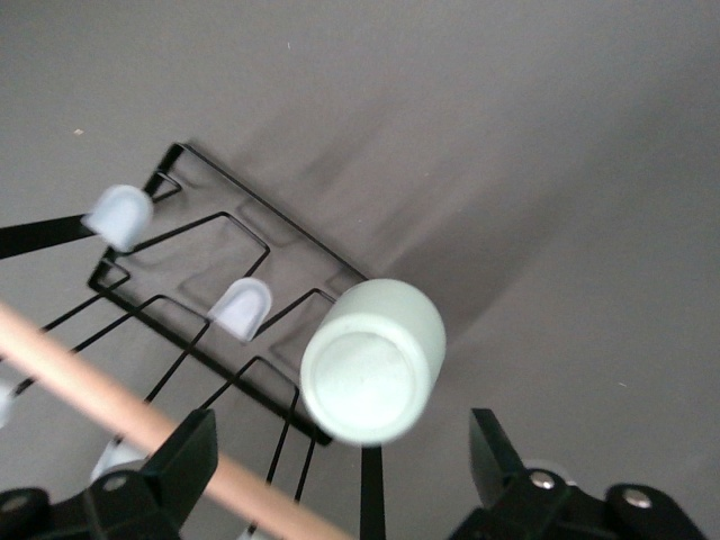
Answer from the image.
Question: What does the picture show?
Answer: A pale green cup sits on a black wire rack with white tips, on a grey surface, with a wooden rod and black gripper parts in the foreground.

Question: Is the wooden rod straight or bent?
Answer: Straight.

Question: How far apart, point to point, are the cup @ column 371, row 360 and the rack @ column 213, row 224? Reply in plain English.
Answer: I get 7.5 in.

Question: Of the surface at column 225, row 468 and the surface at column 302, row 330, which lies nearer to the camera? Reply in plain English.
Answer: The surface at column 225, row 468, I think.

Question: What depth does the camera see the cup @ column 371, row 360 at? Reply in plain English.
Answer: The camera is 7.4 in from the cup @ column 371, row 360.

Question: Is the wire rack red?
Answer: No, it's black.

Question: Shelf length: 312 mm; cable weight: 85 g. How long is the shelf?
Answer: The shelf is 312 mm long.

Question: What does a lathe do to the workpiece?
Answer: It spins it for shaping.

